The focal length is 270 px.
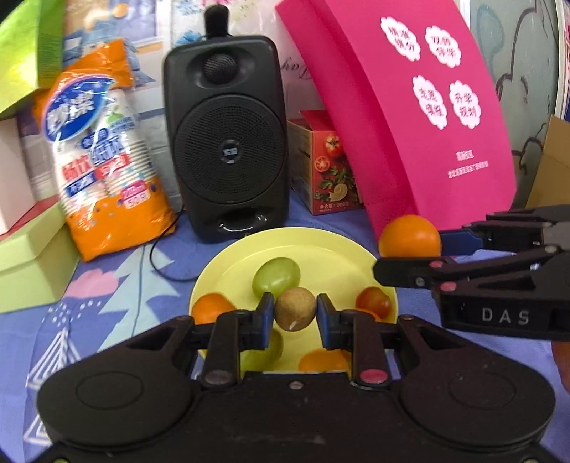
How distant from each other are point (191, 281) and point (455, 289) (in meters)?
0.23

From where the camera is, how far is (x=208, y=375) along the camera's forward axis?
60 millimetres

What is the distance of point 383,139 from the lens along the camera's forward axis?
22.7cm

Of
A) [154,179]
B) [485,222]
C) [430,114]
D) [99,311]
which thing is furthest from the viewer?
[154,179]

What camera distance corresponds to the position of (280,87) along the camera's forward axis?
245 millimetres

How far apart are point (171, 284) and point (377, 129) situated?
25.5cm

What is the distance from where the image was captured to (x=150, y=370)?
0.06 meters

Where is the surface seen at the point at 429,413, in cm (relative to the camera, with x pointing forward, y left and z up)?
(4.3, -3.0, -3.9)

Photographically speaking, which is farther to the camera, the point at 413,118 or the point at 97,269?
the point at 97,269

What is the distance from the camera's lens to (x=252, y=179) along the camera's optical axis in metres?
0.28

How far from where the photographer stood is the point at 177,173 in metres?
0.26

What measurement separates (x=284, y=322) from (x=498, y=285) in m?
0.11

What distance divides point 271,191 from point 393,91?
0.560ft

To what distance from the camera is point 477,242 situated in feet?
0.47

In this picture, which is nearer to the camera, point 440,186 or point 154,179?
point 440,186

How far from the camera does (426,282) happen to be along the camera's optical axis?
0.13m

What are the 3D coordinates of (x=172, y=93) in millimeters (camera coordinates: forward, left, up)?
(211, 117, 137)
